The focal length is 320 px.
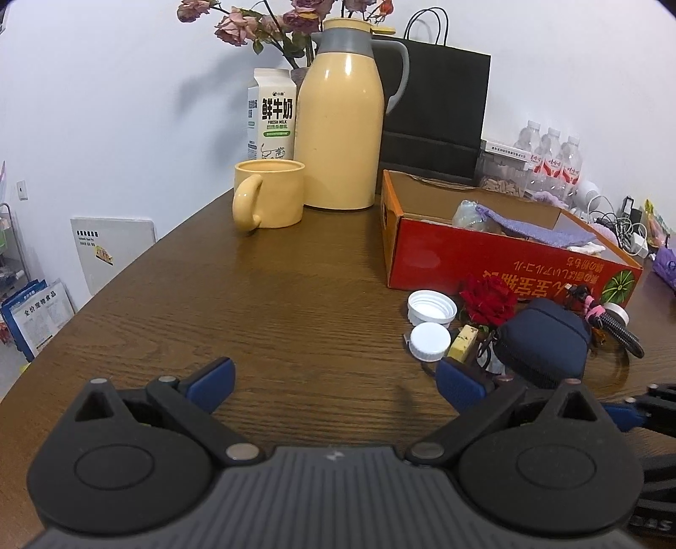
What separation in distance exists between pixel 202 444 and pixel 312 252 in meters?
0.299

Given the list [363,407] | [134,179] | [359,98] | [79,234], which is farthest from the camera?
[79,234]

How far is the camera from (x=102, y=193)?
0.786 meters

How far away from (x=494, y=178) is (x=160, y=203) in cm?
85.9

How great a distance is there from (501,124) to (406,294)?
586 millimetres

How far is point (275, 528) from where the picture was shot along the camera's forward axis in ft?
0.125

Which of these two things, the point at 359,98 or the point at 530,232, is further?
the point at 359,98

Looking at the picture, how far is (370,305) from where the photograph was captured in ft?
0.891

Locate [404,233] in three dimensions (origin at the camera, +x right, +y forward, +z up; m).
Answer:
(0.058, 0.262, 0.041)

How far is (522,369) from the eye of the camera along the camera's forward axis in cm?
16.8

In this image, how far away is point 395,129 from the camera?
0.553 meters

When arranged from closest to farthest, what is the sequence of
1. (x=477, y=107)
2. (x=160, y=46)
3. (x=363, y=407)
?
(x=363, y=407)
(x=477, y=107)
(x=160, y=46)

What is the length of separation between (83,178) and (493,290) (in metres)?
1.162

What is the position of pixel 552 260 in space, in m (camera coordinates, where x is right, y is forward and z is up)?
(0.212, 0.257, 0.021)

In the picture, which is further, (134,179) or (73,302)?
(73,302)

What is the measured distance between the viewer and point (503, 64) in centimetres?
52.1

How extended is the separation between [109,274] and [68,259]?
26.9cm

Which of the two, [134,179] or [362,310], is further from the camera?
[134,179]

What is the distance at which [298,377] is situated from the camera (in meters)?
0.195

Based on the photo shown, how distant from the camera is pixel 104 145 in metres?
0.705

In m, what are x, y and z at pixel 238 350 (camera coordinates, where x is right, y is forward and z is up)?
(-0.068, 0.210, -0.048)

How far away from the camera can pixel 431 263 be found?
275 millimetres

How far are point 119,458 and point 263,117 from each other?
55.9 cm
